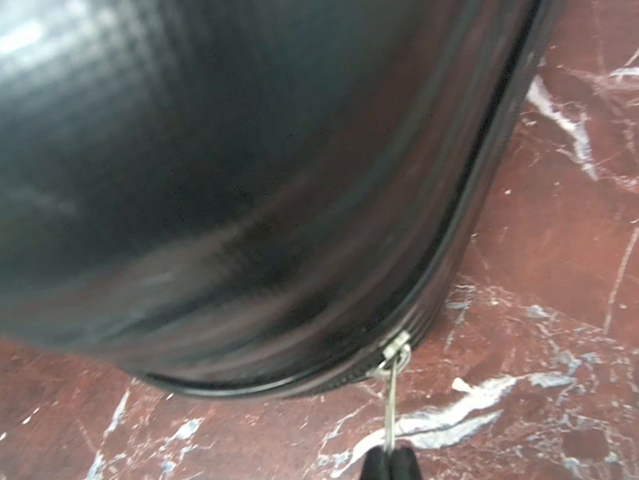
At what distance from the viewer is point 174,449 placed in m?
0.239

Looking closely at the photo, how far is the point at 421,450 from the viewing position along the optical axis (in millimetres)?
199

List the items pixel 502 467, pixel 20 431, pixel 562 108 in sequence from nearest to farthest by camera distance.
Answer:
1. pixel 502 467
2. pixel 562 108
3. pixel 20 431

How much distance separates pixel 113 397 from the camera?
260 millimetres

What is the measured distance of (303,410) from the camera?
0.734ft

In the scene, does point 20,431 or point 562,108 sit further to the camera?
point 20,431

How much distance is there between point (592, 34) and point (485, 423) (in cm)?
24.8

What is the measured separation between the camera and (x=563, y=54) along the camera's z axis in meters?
0.251

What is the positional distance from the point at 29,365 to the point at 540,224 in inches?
12.64

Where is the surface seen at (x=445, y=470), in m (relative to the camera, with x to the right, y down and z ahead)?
(0.063, 0.106, 0.192)

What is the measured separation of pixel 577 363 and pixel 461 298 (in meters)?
0.066

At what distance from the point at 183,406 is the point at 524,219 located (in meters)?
0.220

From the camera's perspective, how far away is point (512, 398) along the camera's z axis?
19.3cm

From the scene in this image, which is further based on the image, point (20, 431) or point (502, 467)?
point (20, 431)

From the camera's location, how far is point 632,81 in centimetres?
23.0

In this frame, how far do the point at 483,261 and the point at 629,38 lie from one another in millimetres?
180

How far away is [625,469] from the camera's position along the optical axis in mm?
168

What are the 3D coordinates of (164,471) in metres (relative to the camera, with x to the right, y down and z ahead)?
(-0.080, 0.116, 0.236)

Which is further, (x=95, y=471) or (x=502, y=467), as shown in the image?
(x=95, y=471)

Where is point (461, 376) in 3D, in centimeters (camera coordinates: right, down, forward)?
(7.6, 6.7, 20.5)

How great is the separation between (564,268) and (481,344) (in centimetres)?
6.1

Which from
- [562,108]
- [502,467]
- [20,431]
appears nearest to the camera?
[502,467]

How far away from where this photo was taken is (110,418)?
0.842ft
